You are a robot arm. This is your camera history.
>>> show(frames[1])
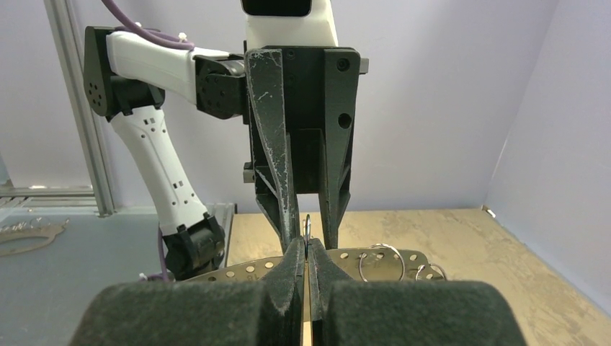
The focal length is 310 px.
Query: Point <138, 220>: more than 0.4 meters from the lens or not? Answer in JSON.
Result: {"estimate": true}
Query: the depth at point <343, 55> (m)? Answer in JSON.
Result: {"estimate_m": 0.18}
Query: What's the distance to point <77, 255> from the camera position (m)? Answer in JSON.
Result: {"estimate_m": 0.63}
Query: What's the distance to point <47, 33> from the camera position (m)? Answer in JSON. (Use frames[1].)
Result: {"estimate_m": 0.64}
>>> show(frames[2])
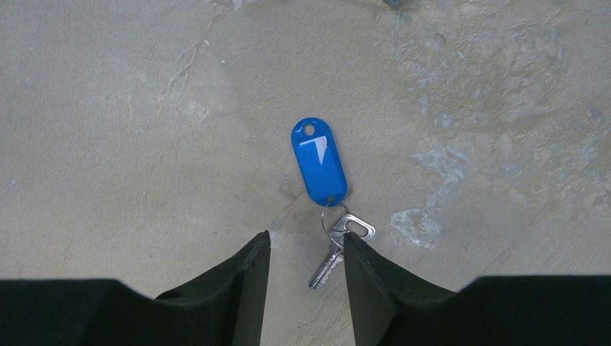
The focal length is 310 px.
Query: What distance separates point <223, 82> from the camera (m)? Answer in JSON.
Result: {"estimate_m": 0.16}
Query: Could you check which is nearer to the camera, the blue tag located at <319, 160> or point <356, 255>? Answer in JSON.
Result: {"estimate": "point <356, 255>"}
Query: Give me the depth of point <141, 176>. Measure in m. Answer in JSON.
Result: {"estimate_m": 0.17}
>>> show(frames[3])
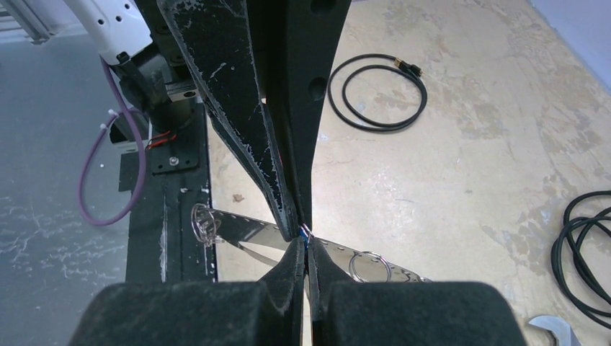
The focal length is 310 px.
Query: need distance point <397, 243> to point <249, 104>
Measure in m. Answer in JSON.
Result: {"estimate_m": 0.36}
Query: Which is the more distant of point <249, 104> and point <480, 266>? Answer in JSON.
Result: {"estimate": "point <480, 266>"}
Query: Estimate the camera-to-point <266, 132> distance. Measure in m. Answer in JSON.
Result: {"estimate_m": 0.12}
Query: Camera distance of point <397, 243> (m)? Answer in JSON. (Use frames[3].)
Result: {"estimate_m": 0.42}
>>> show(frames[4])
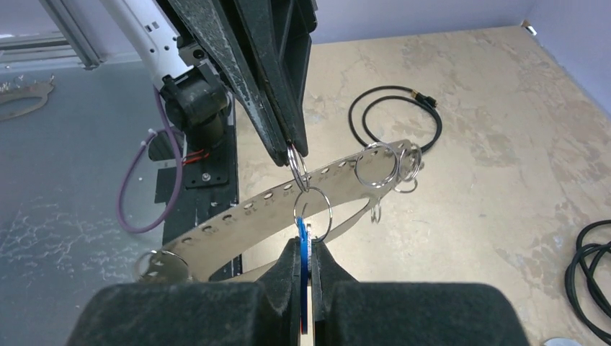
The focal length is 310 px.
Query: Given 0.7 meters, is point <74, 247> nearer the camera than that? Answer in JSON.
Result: {"estimate": true}
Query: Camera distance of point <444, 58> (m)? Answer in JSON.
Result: {"estimate_m": 0.70}
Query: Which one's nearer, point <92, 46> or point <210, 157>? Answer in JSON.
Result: {"estimate": "point <210, 157>"}
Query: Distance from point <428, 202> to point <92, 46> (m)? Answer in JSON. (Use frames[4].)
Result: {"estimate_m": 0.75}
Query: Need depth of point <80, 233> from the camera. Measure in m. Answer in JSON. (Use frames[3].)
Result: {"estimate_m": 0.42}
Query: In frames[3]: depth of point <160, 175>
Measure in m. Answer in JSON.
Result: {"estimate_m": 0.46}
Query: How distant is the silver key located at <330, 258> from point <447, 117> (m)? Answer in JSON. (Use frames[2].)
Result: {"estimate_m": 0.10}
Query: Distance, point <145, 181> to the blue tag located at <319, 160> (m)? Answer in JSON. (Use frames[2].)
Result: {"estimate_m": 0.10}
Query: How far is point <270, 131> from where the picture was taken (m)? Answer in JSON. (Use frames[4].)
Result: {"estimate_m": 0.12}
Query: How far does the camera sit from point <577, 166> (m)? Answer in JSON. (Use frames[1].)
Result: {"estimate_m": 0.67}
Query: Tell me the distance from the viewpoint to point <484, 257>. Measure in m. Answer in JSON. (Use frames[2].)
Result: {"estimate_m": 0.18}
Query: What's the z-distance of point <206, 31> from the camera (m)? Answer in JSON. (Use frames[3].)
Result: {"estimate_m": 0.09}
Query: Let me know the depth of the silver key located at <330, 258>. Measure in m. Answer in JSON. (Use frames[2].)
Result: {"estimate_m": 0.18}
